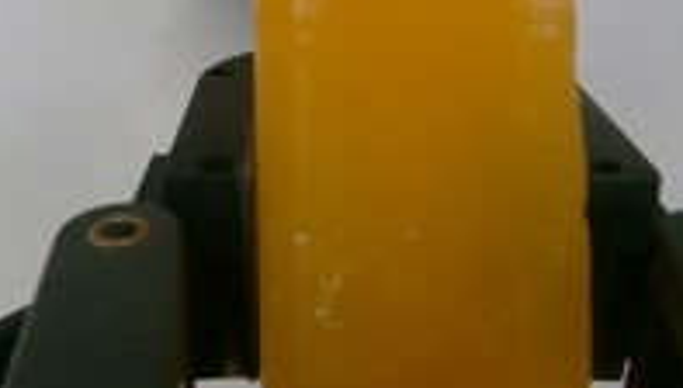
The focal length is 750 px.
Which of the orange slab @ (421, 136) and point (98, 60) is the camera farther from?
Point (98, 60).
Which of point (646, 50) and point (507, 375) is the camera farther from?
Point (646, 50).
Which of point (46, 310) and point (223, 39) is the camera farther from?
Point (223, 39).
Tell me the distance from the viewpoint to point (494, 386).
0.076 m.
